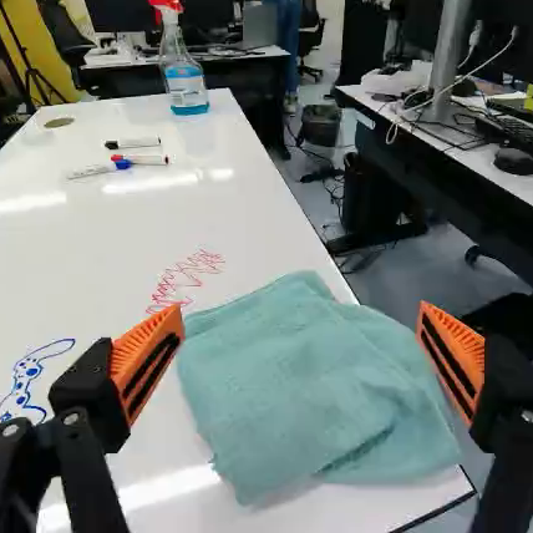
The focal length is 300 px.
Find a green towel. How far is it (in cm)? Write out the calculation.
Location: (310, 385)
Edges: (269, 283), (349, 484)
Span in pixels = sqrt((349 - 269)^2 + (484 - 283)^2) = 216 px
Physical span: about 19.7 cm
Depth = focal length * physical span / span in pixels = 300 * 19.7 / 216 = 27.4 cm
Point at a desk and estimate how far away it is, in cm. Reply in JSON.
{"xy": [385, 113], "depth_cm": 85.7}
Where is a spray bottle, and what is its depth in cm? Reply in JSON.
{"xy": [187, 85], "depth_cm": 81.4}
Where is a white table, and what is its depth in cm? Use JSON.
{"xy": [125, 240], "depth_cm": 43.4}
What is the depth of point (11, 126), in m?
2.45
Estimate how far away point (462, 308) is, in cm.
130.5
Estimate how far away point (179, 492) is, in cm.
21.5
